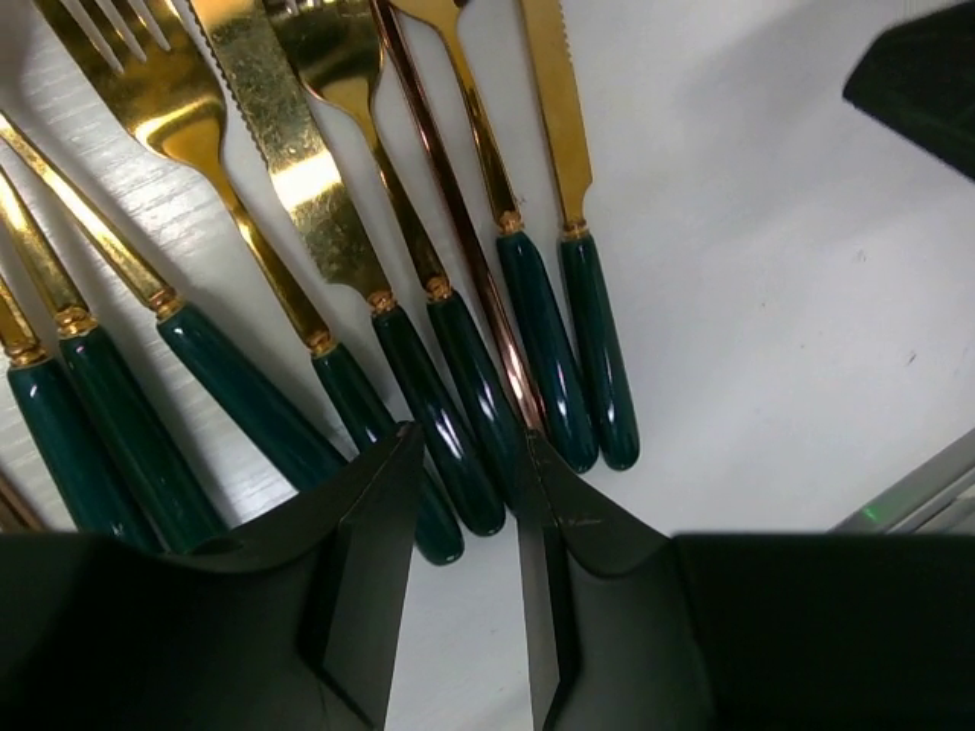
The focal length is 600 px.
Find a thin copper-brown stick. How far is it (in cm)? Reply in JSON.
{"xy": [520, 384], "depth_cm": 18.4}
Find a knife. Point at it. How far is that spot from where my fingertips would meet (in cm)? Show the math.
Where the fingertips would meet: at (463, 438), depth ~ 14.9 cm
Knife: at (241, 38), depth ~ 13.6 cm
Forward = object depth - fingertip depth = 13.6 - 14.9 = -1.3 cm
Right of the fingertips ~ -5.1 cm
Down from the fingertips ~ -9.3 cm
Distance = sqrt(forward**2 + right**2 + down**2) = sqrt((-1.3)**2 + (-5.1)**2 + (-9.3)**2) = 10.7 cm
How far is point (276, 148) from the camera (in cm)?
14.6
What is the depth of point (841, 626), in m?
0.031
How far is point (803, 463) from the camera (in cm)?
24.9
